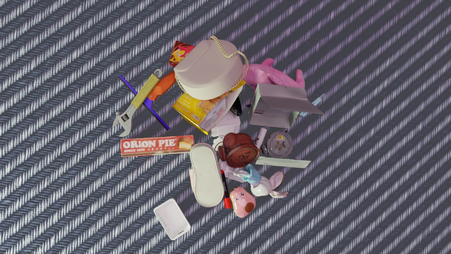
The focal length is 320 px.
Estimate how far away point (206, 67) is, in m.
1.00
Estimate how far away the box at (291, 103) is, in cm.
102.5
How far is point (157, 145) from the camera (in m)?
1.07
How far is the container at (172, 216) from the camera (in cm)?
112.9
